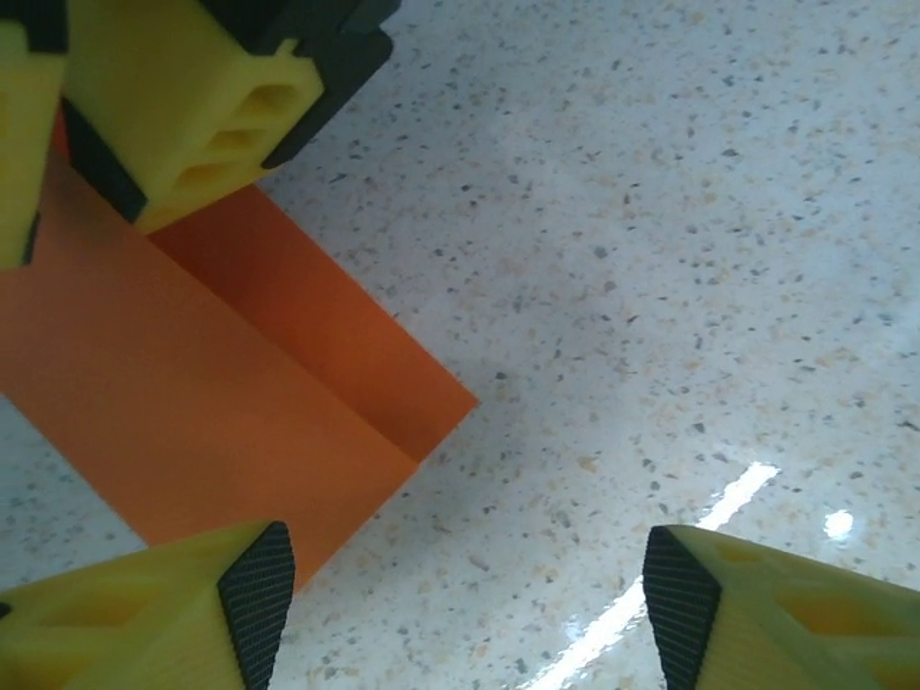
Measured along the approach axis, the fingertips are short of the orange sheet at (199, 430) by 5.8 centimetres.
With respect to the fingers, the orange sheet at (199, 430) is located on the left.
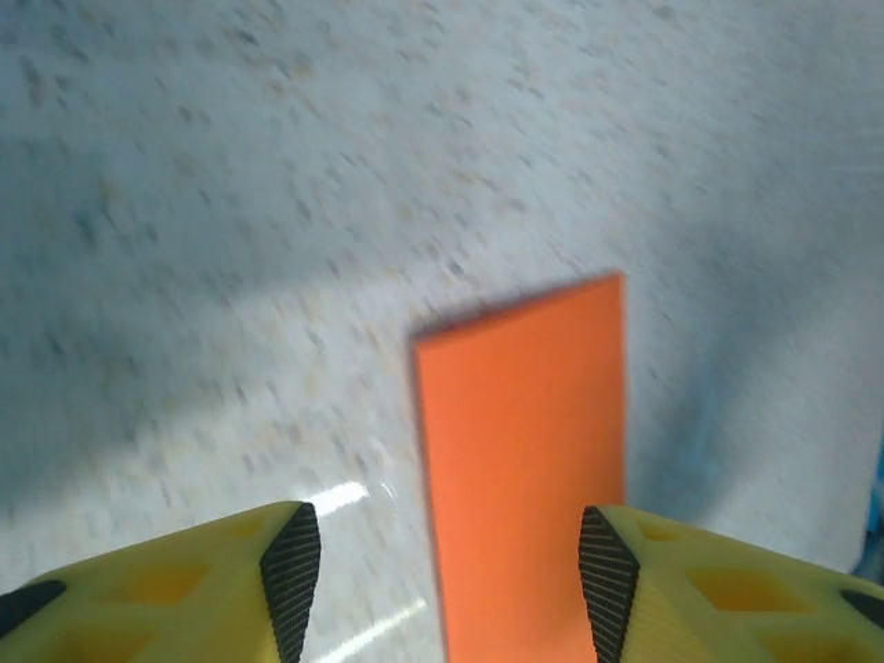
Measured along the approach axis, the fingertips are short of the orange sheet at (522, 401) by 7.5 centimetres.
With respect to the fingers, the orange sheet at (522, 401) is located on the right.
